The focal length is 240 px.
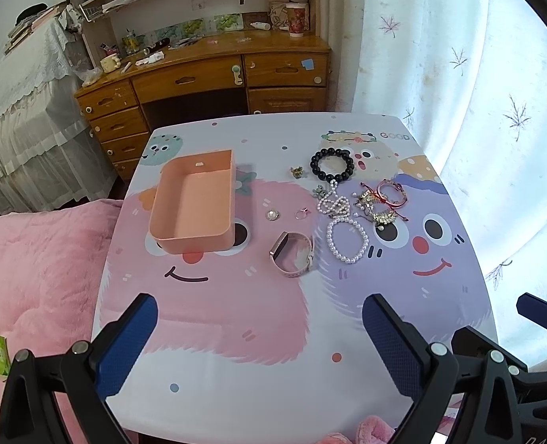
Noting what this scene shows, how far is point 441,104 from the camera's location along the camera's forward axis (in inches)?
14.94

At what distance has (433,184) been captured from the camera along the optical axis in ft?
1.409

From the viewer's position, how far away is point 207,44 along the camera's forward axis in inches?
33.94

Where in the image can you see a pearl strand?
(334,203)

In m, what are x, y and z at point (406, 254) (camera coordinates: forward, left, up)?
(0.345, -0.213, -0.050)

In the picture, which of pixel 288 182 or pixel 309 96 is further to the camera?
pixel 309 96

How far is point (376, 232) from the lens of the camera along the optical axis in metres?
0.370

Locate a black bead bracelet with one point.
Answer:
(332, 165)

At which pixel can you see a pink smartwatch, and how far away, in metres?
(292, 254), 0.353 metres

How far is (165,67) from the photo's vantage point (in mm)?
776

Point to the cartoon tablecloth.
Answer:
(259, 355)

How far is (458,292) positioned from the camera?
11.87 inches

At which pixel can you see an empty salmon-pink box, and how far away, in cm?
(195, 205), 40.8 cm

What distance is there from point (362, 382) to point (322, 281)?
6.02 inches

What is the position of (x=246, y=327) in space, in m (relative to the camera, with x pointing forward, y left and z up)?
(0.295, 0.034, -0.138)

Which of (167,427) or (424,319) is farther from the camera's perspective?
(424,319)

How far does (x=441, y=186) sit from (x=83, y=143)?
60.61 inches

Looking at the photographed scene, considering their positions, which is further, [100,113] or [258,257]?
[100,113]

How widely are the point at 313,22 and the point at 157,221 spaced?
120.5 centimetres

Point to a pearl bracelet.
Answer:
(347, 240)

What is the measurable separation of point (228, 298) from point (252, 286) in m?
0.037

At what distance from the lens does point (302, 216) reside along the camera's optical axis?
15.40 inches

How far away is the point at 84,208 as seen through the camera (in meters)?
0.588
